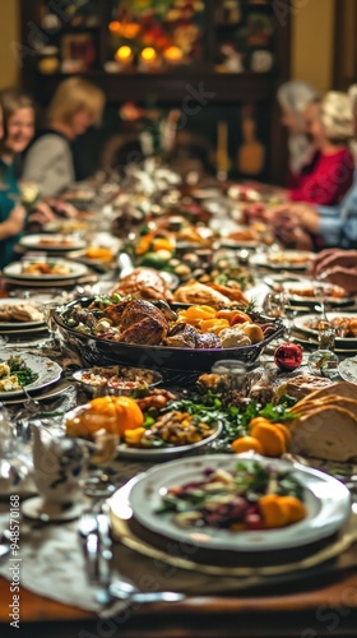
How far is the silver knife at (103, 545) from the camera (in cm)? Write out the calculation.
Opposite edges: (103, 513), (105, 586)
Actual span across the line of sight ≈ 9.4 cm
Span in pixels = √((105 − 103)² + (586 − 513)²) = 73 px
Focal length ≈ 1040 px
Distance = focal length × actual span / span in pixels = 1040 × 9.4 / 73 = 133.9 cm
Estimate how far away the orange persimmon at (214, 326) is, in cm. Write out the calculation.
Opposite edges: (200, 326), (229, 326)
Actual span across the line of sight ≈ 6.0 cm
Span in pixels = 229 − 200 = 29 px
Distance = focal length × actual span / span in pixels = 1040 × 6.0 / 29 = 215.2 cm
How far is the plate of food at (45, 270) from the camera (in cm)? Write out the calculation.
Opposite edges: (2, 270), (88, 270)
Actual span across the line of sight ≈ 27.3 cm
Span in pixels = 88 − 2 = 86 px
Distance = focal length × actual span / span in pixels = 1040 × 27.3 / 86 = 330.1 cm
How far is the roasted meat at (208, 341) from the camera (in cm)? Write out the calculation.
Opposite edges: (196, 340), (220, 340)
Actual span across the line of sight ≈ 4.6 cm
Span in pixels = 220 − 196 = 24 px
Distance = focal length × actual span / span in pixels = 1040 × 4.6 / 24 = 199.3 cm
